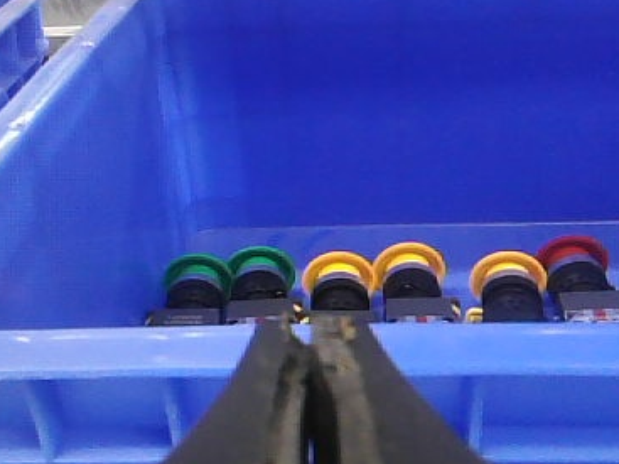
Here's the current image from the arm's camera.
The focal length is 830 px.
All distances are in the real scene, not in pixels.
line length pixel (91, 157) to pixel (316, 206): 7.3 inches.
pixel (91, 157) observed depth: 13.2 inches.
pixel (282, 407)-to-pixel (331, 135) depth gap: 15.0 inches.
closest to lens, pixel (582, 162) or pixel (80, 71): Pixel (80, 71).
